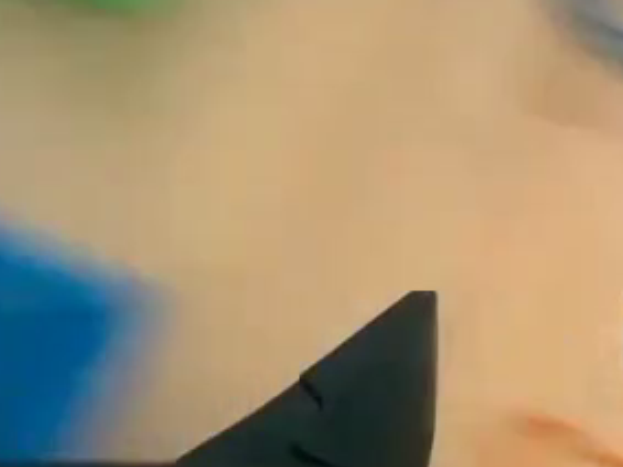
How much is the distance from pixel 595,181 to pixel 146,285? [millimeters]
roughly 201 mm
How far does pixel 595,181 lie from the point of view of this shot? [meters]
roughly 0.316 m
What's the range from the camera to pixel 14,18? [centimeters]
roughly 25.8 cm
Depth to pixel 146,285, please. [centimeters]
roughly 24.5 cm
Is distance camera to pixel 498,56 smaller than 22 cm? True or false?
false
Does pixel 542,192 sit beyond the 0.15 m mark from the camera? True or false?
true
